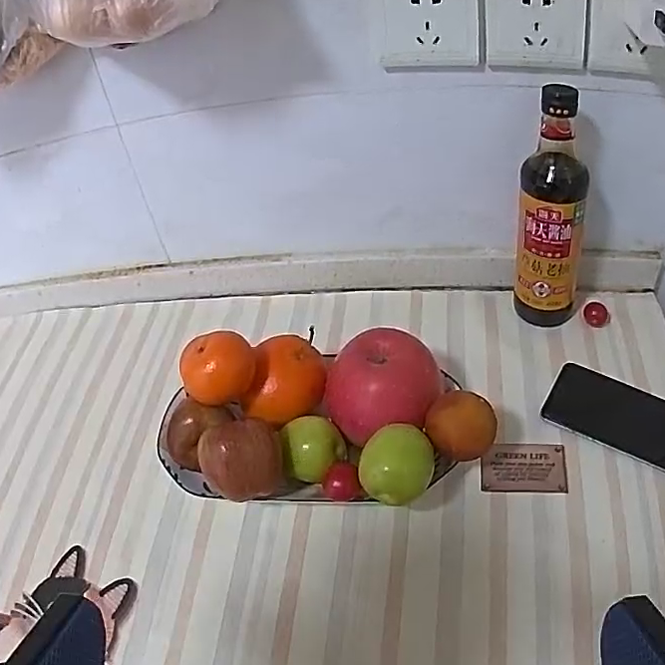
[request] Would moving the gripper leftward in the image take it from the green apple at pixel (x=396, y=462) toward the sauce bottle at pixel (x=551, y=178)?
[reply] No.
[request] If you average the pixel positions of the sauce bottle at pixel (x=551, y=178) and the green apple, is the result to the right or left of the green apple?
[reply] Right.
